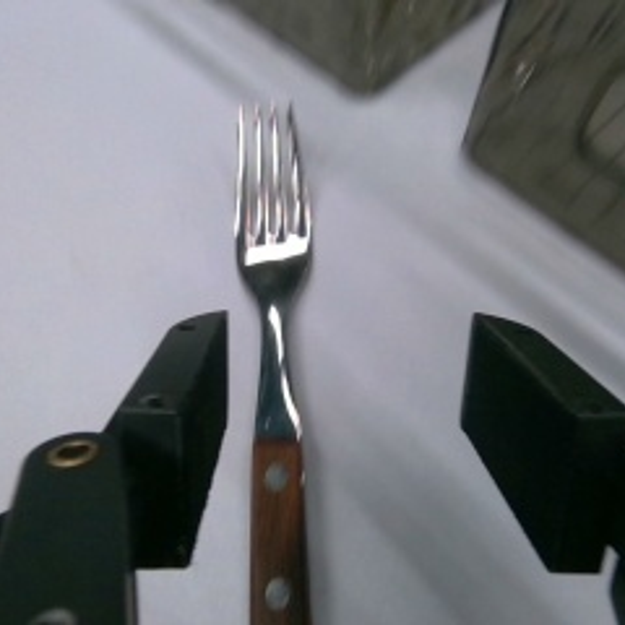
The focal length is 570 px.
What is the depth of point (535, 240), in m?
0.175
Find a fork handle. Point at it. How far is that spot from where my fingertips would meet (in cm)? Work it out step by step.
Where the fingertips would meet: pixel (335, 345), depth ≈ 11.2 cm
Fork handle: pixel (277, 527), depth ≈ 13.7 cm
Forward = object depth - fingertip depth = 13.7 - 11.2 = 2.5 cm
Right of the fingertips ≈ -1.2 cm
Down from the fingertips ≈ 4.6 cm
Total distance = √(forward² + right² + down²) = √(2.5² + (-1.2)² + 4.6²) = 5.4 cm
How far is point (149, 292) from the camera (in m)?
0.178
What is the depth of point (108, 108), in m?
0.213
